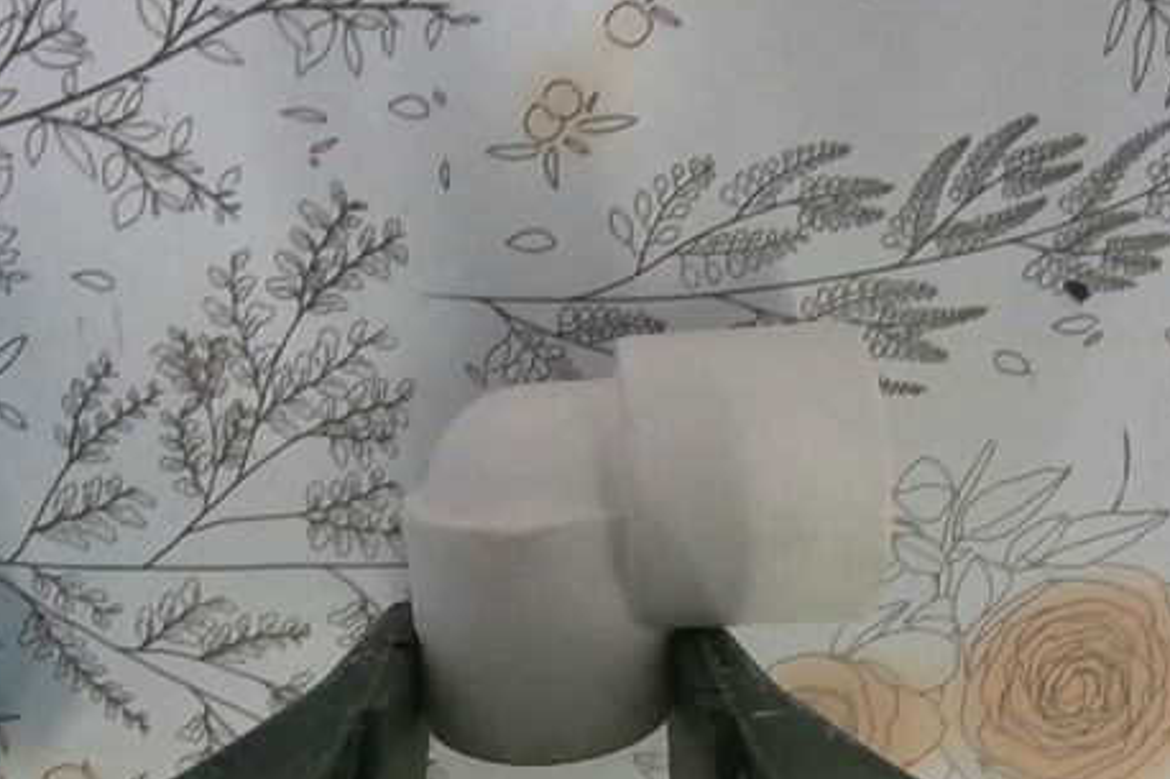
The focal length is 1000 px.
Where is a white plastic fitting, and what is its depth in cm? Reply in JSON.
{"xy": [701, 489], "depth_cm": 11.3}
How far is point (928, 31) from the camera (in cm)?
13.1
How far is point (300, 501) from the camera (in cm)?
14.7
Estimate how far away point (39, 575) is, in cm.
15.0
